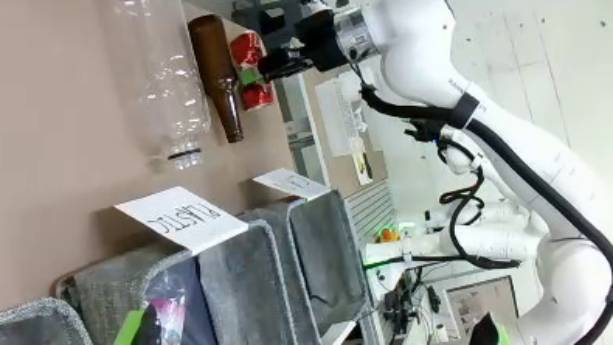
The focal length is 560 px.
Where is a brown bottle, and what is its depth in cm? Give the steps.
Location: (207, 31)
Endpoints: (203, 16), (235, 142)
Size in the image = √((235 − 203)² + (142 − 16)²) = 130 px
True size ≈ 20.1 cm
Depth = focal length × true size ÷ size in the image = 560 × 20.1 ÷ 130 = 86.6 cm
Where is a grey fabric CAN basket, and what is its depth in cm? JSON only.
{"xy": [241, 277], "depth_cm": 71.0}
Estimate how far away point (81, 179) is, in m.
0.54
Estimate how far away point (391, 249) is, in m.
2.28
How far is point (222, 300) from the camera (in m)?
0.71
